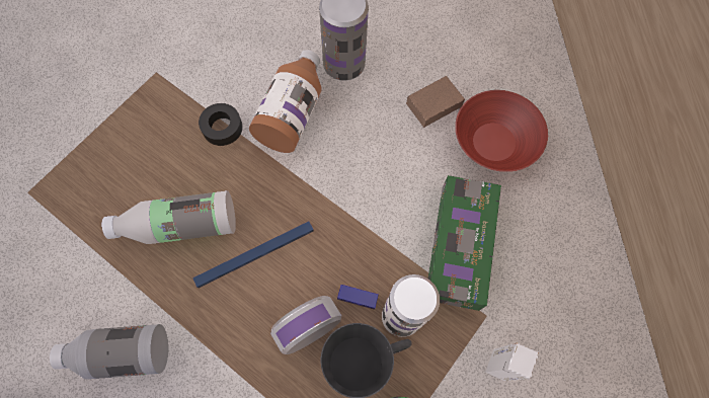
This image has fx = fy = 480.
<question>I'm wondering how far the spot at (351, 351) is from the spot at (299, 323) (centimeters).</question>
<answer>10.2</answer>
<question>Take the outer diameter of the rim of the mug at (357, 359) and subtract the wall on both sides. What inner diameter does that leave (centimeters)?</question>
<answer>7.9</answer>
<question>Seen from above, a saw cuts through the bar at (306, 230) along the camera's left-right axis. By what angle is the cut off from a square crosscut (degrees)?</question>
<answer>60</answer>
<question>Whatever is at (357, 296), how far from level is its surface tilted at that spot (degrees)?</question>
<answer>0</answer>
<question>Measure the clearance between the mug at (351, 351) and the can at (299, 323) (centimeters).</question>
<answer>1.3</answer>
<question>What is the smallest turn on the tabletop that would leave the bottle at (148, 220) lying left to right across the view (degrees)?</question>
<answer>8</answer>
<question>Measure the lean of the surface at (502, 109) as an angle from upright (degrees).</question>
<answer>45</answer>
